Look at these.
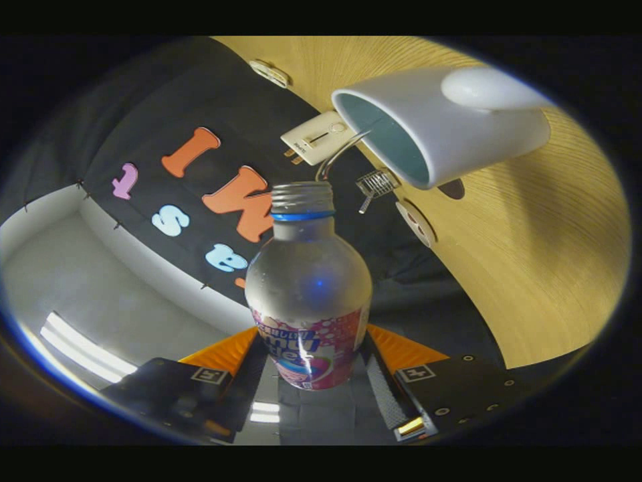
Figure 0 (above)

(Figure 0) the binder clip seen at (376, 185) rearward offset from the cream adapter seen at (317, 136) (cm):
14.6
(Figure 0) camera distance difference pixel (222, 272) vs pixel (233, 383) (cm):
108.4
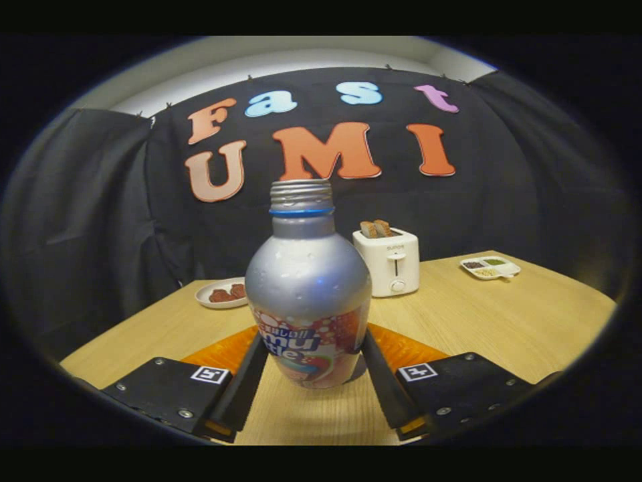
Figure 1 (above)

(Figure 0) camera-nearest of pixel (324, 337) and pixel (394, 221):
pixel (324, 337)
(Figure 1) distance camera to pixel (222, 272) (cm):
86.6
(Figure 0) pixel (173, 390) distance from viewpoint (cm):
4.9
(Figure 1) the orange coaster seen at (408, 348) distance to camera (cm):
9.8
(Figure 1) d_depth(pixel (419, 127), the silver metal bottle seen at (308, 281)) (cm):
58.1
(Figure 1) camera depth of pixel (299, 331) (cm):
9.4
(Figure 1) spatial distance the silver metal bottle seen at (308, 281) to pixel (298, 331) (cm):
2.9
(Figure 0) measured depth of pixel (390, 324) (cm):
111.0
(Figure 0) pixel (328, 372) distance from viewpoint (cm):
11.0
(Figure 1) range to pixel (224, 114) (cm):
72.5
